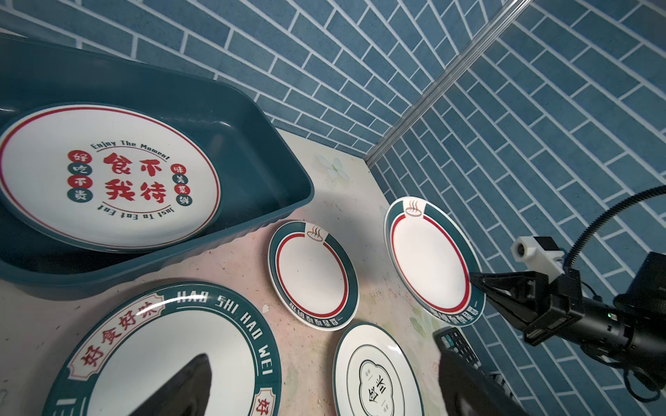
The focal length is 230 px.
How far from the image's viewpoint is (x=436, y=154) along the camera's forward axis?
2.449ft

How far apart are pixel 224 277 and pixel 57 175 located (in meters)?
0.191

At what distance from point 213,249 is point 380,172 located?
717 millimetres

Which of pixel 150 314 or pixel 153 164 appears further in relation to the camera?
pixel 153 164

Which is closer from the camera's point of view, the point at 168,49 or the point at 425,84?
the point at 168,49

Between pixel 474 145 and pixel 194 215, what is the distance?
73.8cm

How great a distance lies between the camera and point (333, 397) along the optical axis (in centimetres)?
30.7

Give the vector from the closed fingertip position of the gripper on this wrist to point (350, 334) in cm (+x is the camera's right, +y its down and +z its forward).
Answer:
(4.1, 10.4, 26.6)

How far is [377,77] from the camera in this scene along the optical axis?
0.620 meters

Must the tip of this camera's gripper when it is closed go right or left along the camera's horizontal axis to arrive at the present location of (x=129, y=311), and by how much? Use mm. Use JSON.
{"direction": "left", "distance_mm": 178}

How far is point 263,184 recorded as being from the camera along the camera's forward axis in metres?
0.430

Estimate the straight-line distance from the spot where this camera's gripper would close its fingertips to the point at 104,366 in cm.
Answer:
21.6

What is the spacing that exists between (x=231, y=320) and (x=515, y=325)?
362 millimetres

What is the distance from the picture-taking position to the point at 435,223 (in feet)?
1.202

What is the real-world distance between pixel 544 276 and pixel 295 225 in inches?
14.20

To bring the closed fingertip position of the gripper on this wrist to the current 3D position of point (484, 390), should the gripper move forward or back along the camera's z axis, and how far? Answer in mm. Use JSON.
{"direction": "back", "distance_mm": 25}

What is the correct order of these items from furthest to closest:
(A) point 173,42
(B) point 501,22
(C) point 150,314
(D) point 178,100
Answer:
1. (B) point 501,22
2. (A) point 173,42
3. (D) point 178,100
4. (C) point 150,314

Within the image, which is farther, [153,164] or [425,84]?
[425,84]

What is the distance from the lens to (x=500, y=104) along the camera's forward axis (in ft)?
2.067

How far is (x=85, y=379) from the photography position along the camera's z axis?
0.597 feet

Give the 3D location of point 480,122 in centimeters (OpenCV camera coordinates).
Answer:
(44.6, -27.8, 66.2)

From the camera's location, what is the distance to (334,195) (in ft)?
1.912

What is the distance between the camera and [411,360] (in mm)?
441

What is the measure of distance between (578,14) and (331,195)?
2.223ft

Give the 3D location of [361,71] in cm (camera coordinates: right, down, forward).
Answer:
(9.3, -36.6, 58.6)

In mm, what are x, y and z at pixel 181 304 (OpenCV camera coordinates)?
(-151, 76, 247)

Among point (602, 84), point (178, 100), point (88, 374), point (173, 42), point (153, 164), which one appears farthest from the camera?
point (602, 84)
